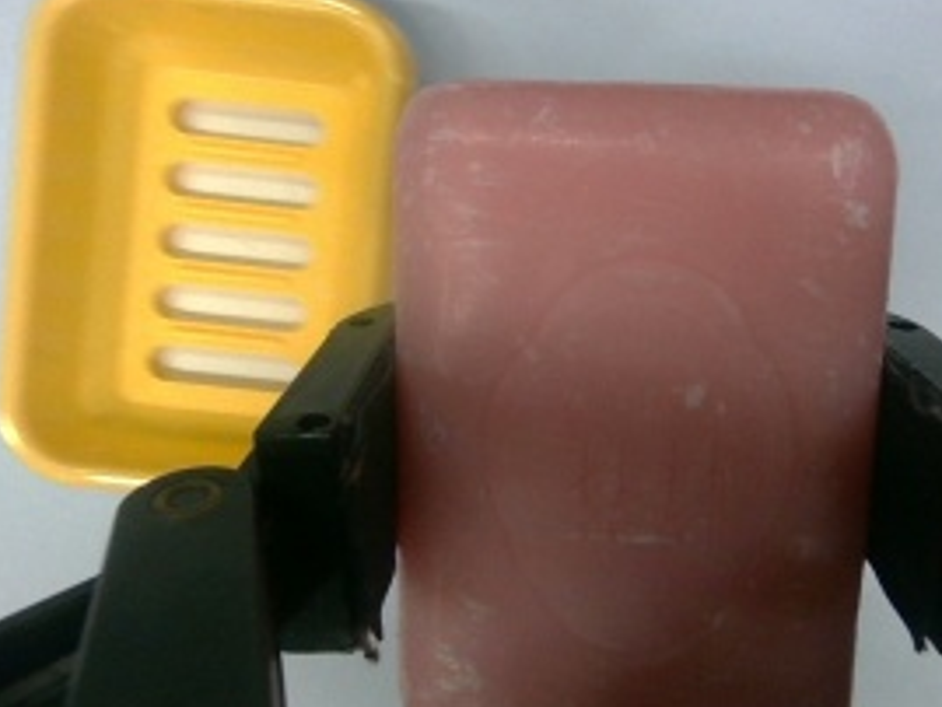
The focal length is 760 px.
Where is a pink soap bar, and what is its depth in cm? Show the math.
Location: (646, 225)
Opposite edges: (400, 414), (873, 414)
Apparent span = 873 - 400 = 473 px
True span ~ 4.5 cm
Distance from the camera = focal length * true span / apparent span = 760 * 4.5 / 473 = 7.2 cm
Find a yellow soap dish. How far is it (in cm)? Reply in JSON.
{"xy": [218, 89], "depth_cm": 21.1}
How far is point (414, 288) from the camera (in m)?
0.070
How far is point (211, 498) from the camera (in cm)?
6.4
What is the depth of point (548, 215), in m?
0.067
